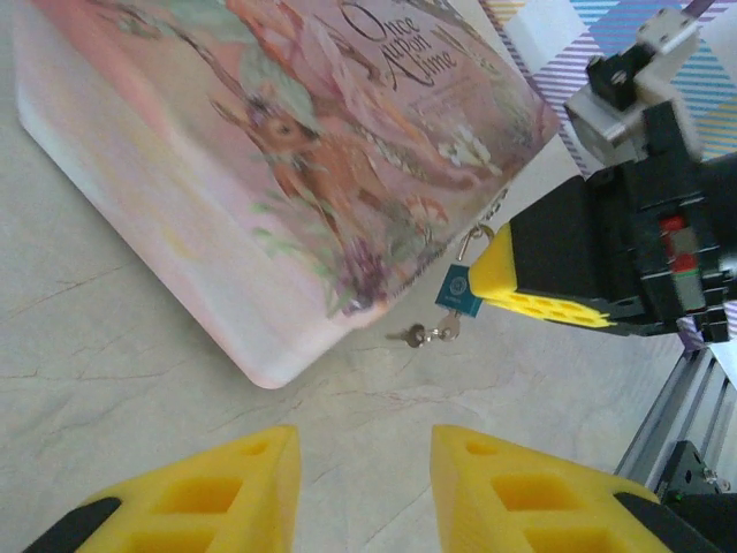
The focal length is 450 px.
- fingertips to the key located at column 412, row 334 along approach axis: 0.17 m.
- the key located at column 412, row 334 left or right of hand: Right.
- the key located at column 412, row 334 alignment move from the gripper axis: 0.03 m to the right / 0.09 m down.
